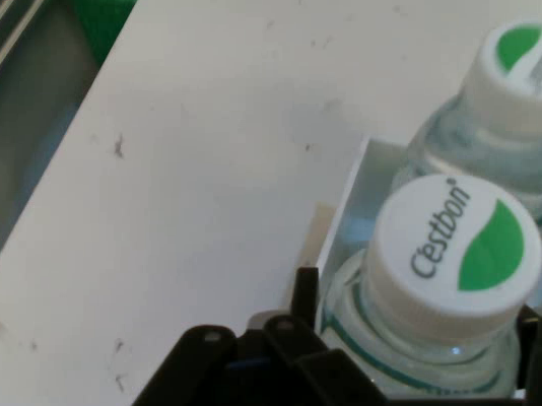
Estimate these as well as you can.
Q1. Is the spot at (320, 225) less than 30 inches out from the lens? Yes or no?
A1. Yes.

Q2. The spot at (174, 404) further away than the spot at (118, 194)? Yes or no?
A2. No.

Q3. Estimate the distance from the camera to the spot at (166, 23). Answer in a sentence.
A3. The spot at (166, 23) has a depth from the camera of 18.0 inches.

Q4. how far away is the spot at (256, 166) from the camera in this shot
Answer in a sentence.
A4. The distance between the lens and the spot at (256, 166) is 15.3 inches.

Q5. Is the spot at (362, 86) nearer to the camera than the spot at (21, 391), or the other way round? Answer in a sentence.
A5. In this photo, of the spot at (21, 391) and the spot at (362, 86), the one closer to the camera is the spot at (21, 391).

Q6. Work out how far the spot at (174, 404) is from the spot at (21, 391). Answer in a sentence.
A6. A string stretched from the spot at (174, 404) to the spot at (21, 391) would measure 9.8 inches.

